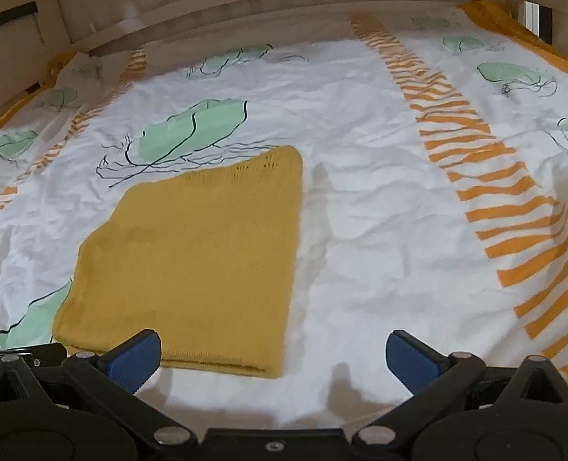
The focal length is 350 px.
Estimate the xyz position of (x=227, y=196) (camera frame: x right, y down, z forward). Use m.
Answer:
(-0.059, -0.036, 0.357)

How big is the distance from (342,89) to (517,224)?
1.304 feet

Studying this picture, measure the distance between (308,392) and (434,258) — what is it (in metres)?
0.13

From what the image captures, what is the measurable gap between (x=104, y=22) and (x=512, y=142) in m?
1.60

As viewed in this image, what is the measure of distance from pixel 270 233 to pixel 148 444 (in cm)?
24.8

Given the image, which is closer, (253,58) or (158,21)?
(253,58)

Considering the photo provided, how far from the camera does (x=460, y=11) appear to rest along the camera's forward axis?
90.7 cm

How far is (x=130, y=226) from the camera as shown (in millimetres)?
356

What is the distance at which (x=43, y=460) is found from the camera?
3.8 cm

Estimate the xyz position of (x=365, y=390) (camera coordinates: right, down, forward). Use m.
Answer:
(0.046, 0.088, 0.176)

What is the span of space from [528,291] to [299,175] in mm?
238

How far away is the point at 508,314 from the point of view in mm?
185

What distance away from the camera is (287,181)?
1.144 ft

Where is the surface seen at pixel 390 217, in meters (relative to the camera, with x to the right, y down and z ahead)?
(0.091, -0.012, 0.289)

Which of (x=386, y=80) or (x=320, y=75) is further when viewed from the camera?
(x=320, y=75)

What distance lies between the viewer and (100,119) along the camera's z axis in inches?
31.20

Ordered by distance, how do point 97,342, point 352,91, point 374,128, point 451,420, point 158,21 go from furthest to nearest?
point 158,21 → point 352,91 → point 374,128 → point 97,342 → point 451,420

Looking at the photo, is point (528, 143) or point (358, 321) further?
point (528, 143)

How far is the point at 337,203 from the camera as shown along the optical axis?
318 mm

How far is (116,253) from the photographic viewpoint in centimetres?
32.1

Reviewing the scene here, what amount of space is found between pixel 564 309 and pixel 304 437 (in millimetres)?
201

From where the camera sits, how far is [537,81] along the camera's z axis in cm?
47.9

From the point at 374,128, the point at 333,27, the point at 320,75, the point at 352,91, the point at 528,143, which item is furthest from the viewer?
the point at 333,27
